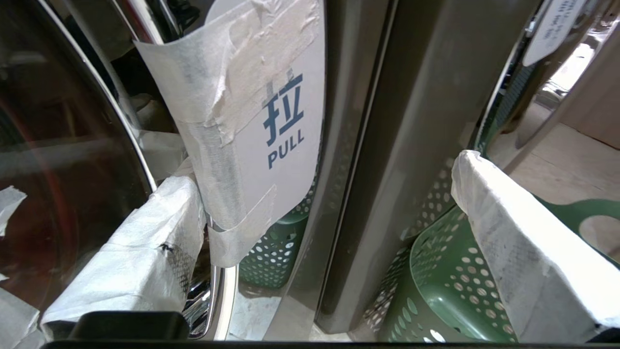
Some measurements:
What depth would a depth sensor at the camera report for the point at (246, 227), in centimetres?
13.1
